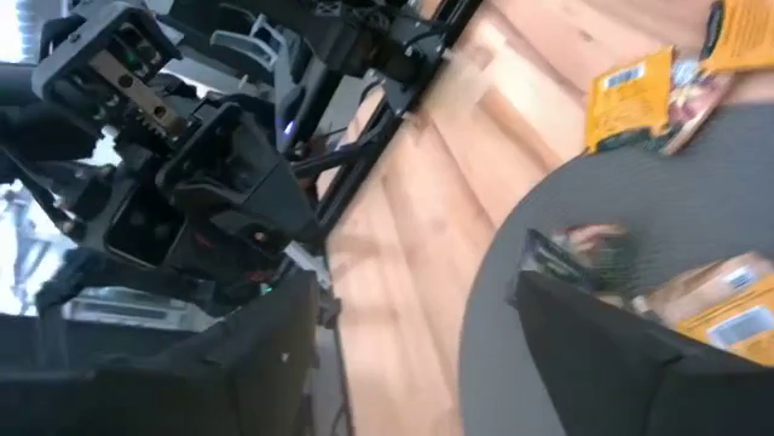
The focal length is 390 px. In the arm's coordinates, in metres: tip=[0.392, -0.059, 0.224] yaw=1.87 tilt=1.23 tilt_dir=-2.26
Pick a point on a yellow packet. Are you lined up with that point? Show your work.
Yellow packet: pixel (630, 90)
Where the gripper would land, going straight down: (754, 370)
Error right in the picture ≈ 0.009 m (as if seen from straight overhead; perspective puts the point's pixel left of the landing spot)
Error up in the picture ≈ 0.208 m
Picture right, in the arm's axes = (cos(yaw), sin(yaw)) = (cos(1.87), sin(1.87)) = (-0.295, 0.956)
Picture up, in the arm's axes = (-sin(yaw), cos(yaw)) = (-0.956, -0.295)
Move = error right × picture right + error up × picture up = 0.009 × (-0.295, 0.956) + 0.208 × (-0.956, -0.295) = (-0.202, -0.053) m
Target = tip + move = (0.392, -0.059) + (-0.202, -0.053) = (0.190, -0.112) m
Length of the move = √((-0.202)² + (-0.053)²) = 0.209 m
Lined up (within 0.02 m)? 0.209 ≥ 0.02, so no
